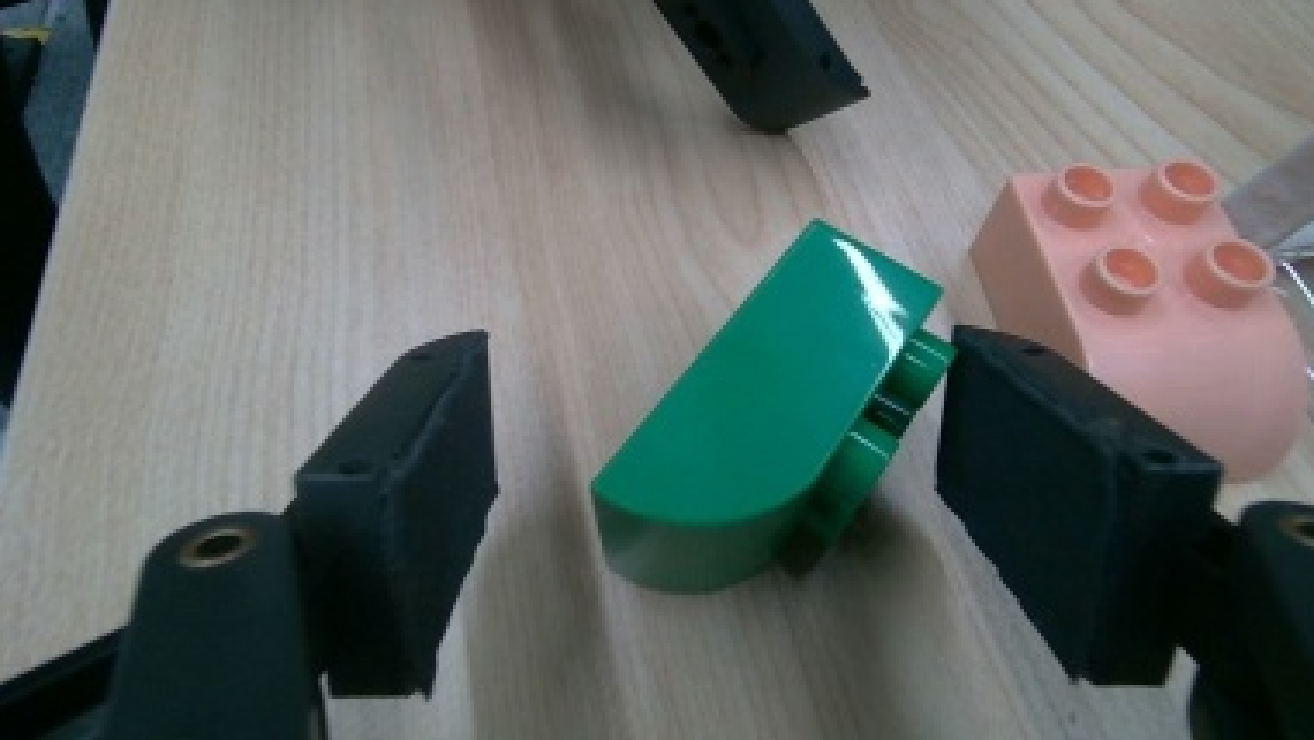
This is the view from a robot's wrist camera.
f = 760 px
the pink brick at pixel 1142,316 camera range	10.6 centimetres
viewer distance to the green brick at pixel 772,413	8.6 centimetres
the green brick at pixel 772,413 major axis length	5.3 centimetres
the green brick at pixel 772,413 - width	2.6 centimetres
